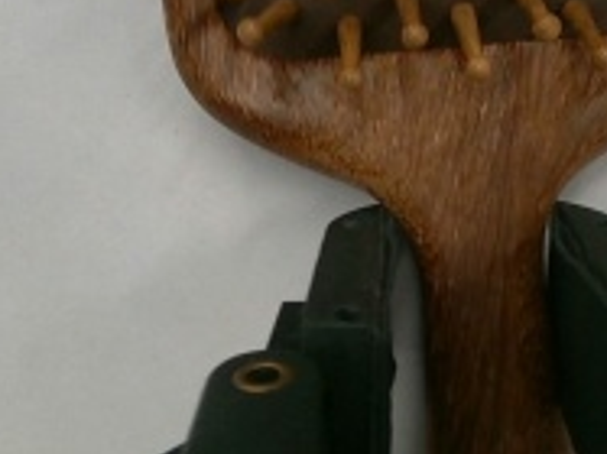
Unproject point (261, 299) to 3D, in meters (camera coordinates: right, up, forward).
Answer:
(-0.006, -0.011, 0.111)

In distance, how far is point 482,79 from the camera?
3.31 inches

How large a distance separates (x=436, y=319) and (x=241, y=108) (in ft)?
0.117

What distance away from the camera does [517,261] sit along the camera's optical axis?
0.083 meters

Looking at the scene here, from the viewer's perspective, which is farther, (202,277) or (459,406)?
(202,277)

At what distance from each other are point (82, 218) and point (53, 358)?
2.2 cm

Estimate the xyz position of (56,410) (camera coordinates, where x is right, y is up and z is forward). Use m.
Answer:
(-0.037, -0.028, 0.114)

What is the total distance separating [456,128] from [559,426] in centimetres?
3.8

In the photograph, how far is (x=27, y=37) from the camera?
4.76 inches

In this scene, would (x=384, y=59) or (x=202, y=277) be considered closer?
(x=384, y=59)

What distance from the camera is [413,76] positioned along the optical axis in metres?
0.086

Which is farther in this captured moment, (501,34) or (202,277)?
(202,277)

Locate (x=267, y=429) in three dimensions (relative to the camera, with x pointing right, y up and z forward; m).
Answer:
(-0.003, -0.017, 0.062)

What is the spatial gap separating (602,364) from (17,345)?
8.8 cm

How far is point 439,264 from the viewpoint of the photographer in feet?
0.278

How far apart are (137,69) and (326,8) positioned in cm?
4.3

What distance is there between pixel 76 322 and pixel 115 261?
11 millimetres

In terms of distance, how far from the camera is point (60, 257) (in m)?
0.116

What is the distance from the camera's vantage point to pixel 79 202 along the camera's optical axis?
117 millimetres

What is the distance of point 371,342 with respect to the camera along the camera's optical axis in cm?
7.0

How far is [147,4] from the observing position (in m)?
0.118
